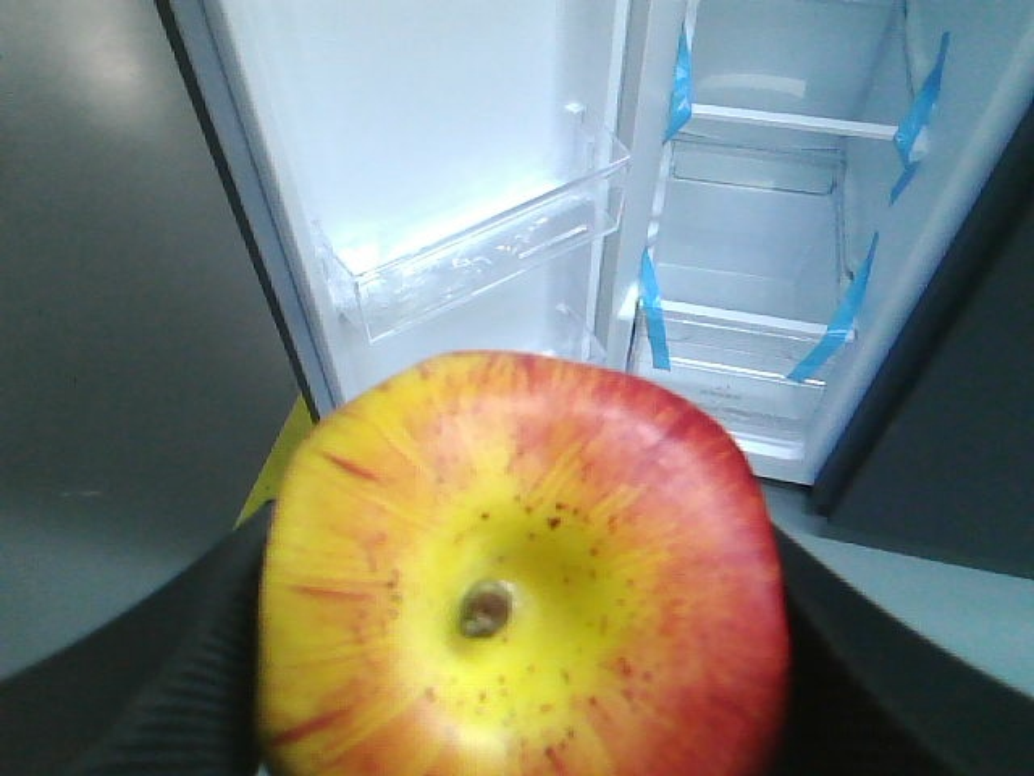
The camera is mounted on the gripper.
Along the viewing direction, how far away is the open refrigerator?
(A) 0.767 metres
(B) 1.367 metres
(B)
